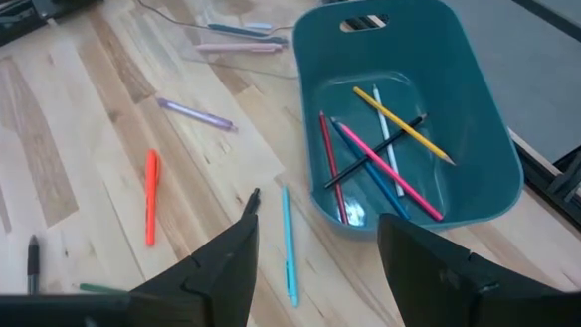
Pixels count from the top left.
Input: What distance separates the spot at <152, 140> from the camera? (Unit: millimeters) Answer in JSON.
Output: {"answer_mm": 471}
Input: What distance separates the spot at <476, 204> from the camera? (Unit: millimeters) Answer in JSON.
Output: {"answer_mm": 330}
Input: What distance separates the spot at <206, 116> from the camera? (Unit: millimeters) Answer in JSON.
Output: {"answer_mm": 474}
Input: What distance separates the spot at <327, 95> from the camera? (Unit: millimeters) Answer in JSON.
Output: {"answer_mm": 469}
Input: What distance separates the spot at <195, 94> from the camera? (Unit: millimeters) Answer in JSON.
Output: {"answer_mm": 500}
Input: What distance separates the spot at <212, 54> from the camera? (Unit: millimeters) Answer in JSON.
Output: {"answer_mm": 533}
